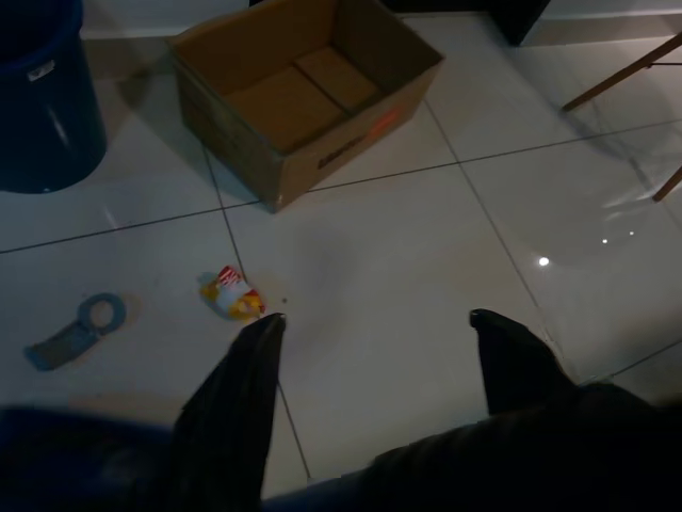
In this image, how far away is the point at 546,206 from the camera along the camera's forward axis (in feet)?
3.43

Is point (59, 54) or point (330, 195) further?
point (330, 195)

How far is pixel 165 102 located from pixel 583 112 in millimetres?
1118

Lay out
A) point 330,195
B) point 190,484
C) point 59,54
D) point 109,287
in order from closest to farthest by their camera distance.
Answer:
point 190,484 < point 59,54 < point 109,287 < point 330,195

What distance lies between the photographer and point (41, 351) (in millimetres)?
667

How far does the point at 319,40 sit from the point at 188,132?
398 millimetres

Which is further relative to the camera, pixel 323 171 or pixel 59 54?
pixel 323 171

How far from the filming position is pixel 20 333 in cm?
67.3

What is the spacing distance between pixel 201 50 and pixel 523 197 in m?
0.78

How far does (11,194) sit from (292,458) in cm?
67.4

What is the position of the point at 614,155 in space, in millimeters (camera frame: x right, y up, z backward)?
(763, 269, -1182)

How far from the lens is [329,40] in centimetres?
105.7

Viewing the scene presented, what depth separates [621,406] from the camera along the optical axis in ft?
0.21

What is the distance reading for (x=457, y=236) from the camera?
3.117 ft

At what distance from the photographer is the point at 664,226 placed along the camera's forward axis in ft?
3.67

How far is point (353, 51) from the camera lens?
1035mm

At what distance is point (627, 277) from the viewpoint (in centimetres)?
101.8

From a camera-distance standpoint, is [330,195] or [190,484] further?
[330,195]

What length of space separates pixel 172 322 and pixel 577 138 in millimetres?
1126

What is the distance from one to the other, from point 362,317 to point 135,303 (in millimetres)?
403

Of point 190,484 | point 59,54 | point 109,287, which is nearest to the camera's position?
point 190,484

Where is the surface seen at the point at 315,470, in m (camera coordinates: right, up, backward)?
(-0.038, -0.356, -0.698)

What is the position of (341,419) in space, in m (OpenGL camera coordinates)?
(0.004, -0.288, -0.737)
